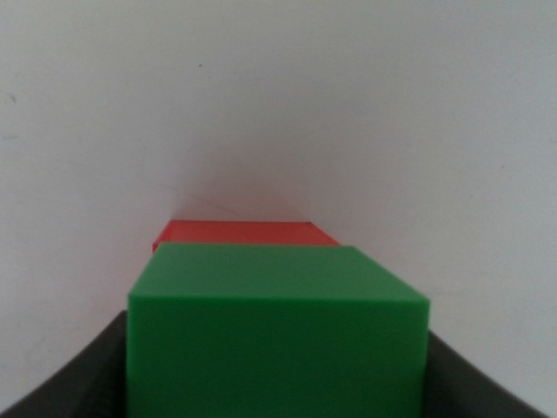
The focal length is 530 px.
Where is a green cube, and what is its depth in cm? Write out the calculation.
Location: (279, 341)
Edges: (128, 332), (427, 332)
Span in the image = 427 - 128 = 299 px
Actual span ~ 5.5 cm
Depth = focal length * actual span / span in the image = 530 * 5.5 / 299 = 9.7 cm
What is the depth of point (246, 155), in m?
0.18
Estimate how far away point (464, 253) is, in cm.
18.6
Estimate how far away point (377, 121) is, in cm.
17.9
